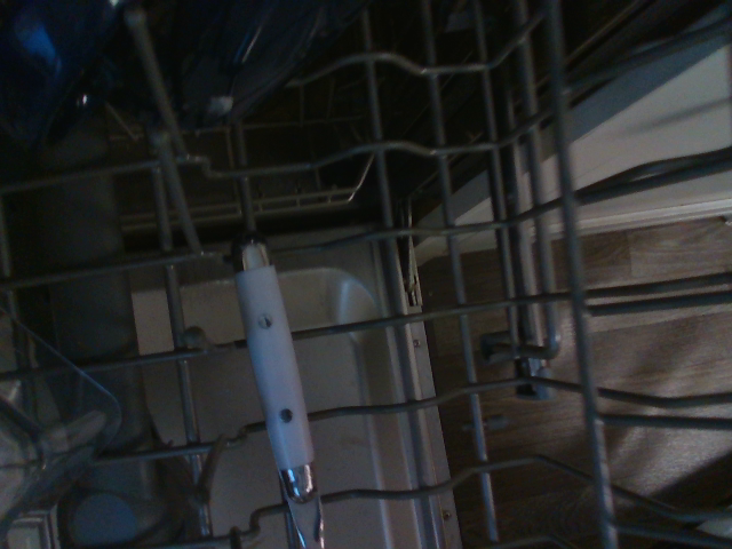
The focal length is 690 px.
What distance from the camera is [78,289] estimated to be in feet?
0.751

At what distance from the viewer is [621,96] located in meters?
0.339

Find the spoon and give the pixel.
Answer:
(273, 384)

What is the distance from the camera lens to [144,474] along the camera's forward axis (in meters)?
0.242

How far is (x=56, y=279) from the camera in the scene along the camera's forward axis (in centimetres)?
22.4

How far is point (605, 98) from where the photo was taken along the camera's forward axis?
349 mm

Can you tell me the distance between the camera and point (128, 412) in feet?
0.772
